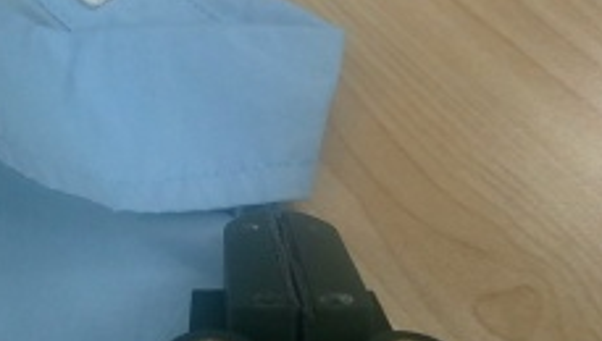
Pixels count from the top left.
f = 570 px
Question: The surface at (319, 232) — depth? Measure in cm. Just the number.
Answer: 9.6

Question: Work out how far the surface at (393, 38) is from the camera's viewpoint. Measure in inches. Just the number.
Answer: 6.0

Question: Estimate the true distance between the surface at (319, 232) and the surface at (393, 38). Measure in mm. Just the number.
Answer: 74

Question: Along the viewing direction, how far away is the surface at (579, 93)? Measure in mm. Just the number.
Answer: 155

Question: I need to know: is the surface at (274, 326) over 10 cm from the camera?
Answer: no

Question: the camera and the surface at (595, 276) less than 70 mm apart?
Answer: no

